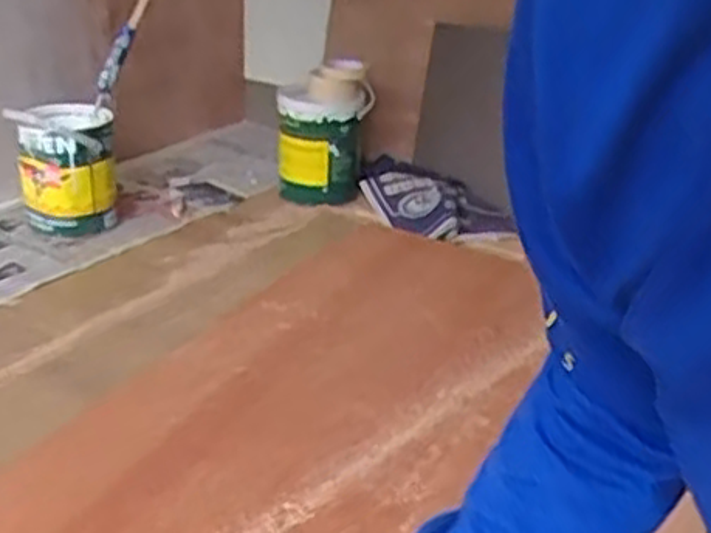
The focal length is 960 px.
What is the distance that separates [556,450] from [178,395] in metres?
0.735

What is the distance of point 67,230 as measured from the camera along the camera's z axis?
169.1 centimetres

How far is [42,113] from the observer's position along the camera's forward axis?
156.8cm

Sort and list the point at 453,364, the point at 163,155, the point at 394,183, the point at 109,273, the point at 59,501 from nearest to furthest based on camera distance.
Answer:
the point at 59,501 → the point at 453,364 → the point at 109,273 → the point at 394,183 → the point at 163,155

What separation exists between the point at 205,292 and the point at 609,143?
4.235ft

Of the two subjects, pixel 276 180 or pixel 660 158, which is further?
pixel 276 180

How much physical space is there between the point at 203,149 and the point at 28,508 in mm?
1424

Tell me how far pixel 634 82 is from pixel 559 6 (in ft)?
0.117

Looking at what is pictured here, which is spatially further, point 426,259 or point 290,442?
point 426,259

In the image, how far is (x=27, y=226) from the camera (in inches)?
66.99

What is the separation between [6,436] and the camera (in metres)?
1.166

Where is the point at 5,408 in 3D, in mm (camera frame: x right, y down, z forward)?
(-449, 182, 1229)

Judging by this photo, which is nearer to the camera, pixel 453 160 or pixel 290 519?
pixel 290 519

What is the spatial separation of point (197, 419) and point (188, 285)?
0.466m

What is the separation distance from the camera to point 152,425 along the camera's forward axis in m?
1.114

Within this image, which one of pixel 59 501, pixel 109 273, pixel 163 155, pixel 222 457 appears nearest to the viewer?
pixel 59 501

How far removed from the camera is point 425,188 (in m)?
1.874

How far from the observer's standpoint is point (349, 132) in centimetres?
187.1

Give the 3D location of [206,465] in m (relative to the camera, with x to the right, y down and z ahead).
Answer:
(-0.165, 0.221, 1.066)

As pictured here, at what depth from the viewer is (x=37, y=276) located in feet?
5.085

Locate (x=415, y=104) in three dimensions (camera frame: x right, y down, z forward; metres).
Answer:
(0.126, -0.339, 2.015)

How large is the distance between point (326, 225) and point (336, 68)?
1.005 feet

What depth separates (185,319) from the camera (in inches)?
56.53
